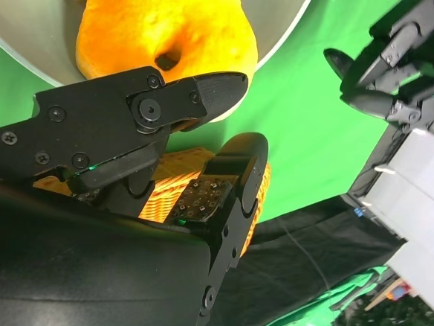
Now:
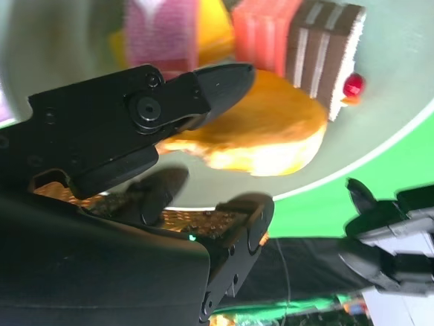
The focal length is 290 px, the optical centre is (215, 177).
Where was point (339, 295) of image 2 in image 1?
[375, 267]
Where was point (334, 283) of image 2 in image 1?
[364, 255]
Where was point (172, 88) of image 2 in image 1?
on the gripper
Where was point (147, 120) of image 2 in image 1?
on the gripper
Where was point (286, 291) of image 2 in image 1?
[322, 281]
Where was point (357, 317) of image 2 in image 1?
[404, 300]
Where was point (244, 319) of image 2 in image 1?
out of view
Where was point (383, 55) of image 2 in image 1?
out of view
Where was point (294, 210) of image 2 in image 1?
[289, 166]
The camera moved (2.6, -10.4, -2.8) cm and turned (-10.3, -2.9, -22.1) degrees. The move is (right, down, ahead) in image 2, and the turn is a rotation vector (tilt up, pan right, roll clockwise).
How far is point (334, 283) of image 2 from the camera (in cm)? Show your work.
Same point in image 1: (364, 255)
Lens distortion: small
With the camera's turn undone = (364, 255) rotated by (10.3, 2.9, 22.1) degrees = (345, 255)
Shift in y = 255 - 283 = -28 px
Pixels from centre = 255 - 177 = 78 px
Depth = (focal length * move down - pixels from centre * move ahead) / shift = (290 * (-10.4) - 78 * (-2.8)) / (-28) = (-3016 - (-218.4)) / (-28) = -2797.6 / (-28) = 99.9 cm
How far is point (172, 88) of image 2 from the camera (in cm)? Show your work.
Same point in image 1: it moves with the camera, so can't triangulate
Estimated depth ~ 8.5 cm
